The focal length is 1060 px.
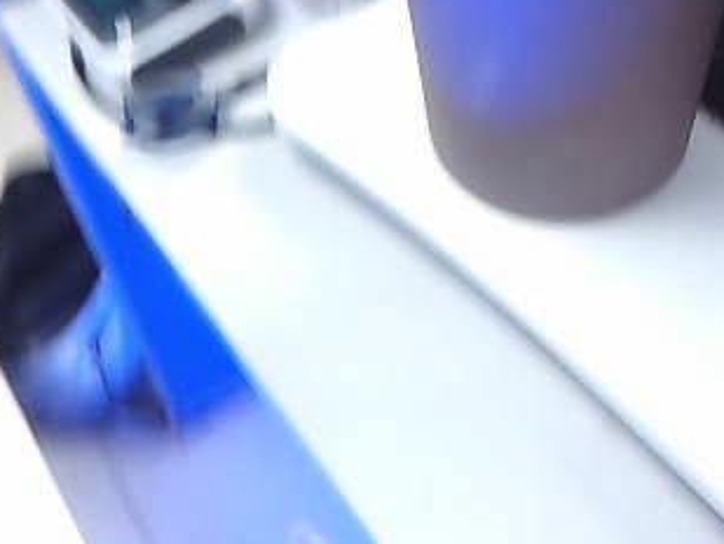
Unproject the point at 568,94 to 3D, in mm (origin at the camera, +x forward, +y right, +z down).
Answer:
(544, 107, -91)

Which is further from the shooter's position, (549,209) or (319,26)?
(319,26)

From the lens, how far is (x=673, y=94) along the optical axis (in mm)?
562

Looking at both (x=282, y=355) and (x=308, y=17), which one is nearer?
(x=282, y=355)

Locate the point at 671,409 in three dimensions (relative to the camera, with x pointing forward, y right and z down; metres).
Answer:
(0.566, 0.161, 0.071)

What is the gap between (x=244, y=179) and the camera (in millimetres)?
722

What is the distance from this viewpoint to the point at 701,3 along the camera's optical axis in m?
0.509

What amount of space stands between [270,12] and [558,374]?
417mm

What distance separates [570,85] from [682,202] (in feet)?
0.478

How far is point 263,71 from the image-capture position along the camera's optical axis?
81.4 cm

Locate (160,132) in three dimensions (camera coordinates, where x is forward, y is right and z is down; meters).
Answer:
(0.762, -0.145, -0.100)

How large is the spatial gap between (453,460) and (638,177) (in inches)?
7.56

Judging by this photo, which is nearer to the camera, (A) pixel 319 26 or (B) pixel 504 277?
(B) pixel 504 277

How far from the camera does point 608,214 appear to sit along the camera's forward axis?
63.5cm

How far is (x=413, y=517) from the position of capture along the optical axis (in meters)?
0.563

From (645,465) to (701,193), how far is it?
7.06 inches

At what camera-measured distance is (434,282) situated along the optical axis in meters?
0.647

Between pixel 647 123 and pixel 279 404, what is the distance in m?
0.257

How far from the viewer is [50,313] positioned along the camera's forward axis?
5.393 ft

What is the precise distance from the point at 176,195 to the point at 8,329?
1.003 meters

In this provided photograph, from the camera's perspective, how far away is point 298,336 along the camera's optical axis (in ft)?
2.098
